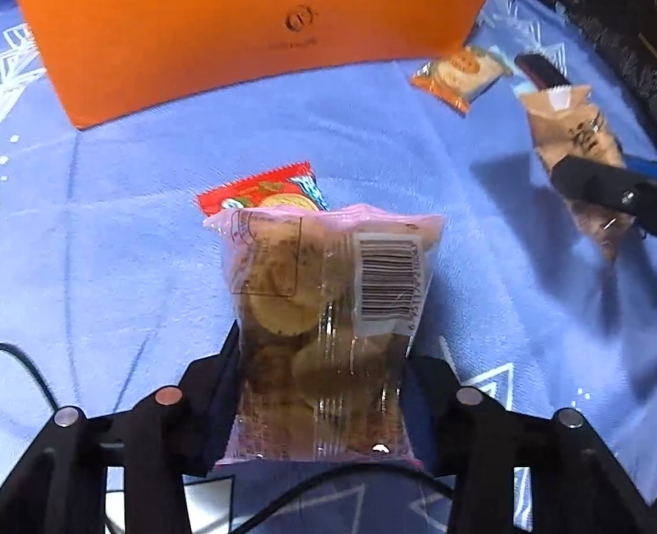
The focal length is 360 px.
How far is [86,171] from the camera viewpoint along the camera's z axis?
17.6cm

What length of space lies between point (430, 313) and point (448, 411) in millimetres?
120

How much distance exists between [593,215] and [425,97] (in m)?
0.172

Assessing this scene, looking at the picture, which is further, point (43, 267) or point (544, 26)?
point (544, 26)

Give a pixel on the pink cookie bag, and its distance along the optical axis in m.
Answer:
(326, 323), 0.099 m

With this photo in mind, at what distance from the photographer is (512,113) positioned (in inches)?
10.51

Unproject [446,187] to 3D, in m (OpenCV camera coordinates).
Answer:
(0.079, -0.052, 0.223)

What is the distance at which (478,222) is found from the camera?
0.218 meters

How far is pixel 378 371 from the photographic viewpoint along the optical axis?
0.098m

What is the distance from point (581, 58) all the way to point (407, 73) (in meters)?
0.344

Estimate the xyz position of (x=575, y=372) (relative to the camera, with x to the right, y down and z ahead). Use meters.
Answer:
(0.167, 0.075, 0.190)

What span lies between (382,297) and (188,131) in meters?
0.171

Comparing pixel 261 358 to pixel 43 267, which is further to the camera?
pixel 43 267

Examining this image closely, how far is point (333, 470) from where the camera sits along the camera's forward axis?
15.1 centimetres

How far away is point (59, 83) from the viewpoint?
0.139m

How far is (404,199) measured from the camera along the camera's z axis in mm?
212

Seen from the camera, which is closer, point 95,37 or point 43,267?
point 95,37

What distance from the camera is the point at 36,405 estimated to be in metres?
0.128
